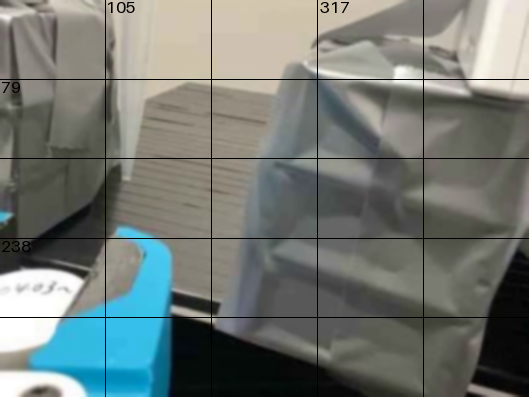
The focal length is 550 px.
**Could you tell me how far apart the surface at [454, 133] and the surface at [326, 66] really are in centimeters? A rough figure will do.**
4 cm

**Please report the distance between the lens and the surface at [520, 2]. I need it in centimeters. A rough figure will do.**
16 cm

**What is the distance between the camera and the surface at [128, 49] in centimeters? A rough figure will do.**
19 cm

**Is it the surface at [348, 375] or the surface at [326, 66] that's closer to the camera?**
the surface at [326, 66]

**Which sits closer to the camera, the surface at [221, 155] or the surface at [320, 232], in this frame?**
the surface at [320, 232]

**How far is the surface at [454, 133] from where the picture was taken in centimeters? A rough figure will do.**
17 cm

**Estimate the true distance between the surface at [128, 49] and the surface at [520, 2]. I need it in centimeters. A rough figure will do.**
12 cm

